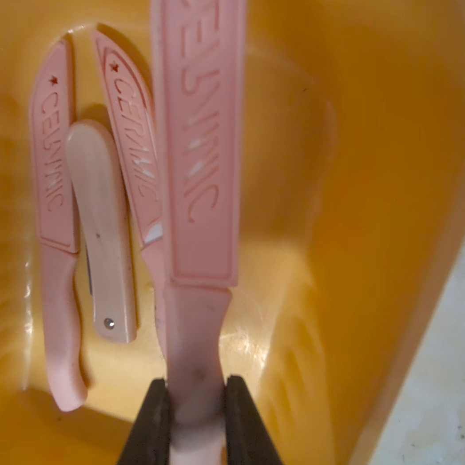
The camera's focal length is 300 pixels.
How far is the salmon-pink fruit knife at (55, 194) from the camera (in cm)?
14.7
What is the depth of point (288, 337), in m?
0.146
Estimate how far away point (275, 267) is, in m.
0.142
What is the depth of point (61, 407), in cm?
17.4
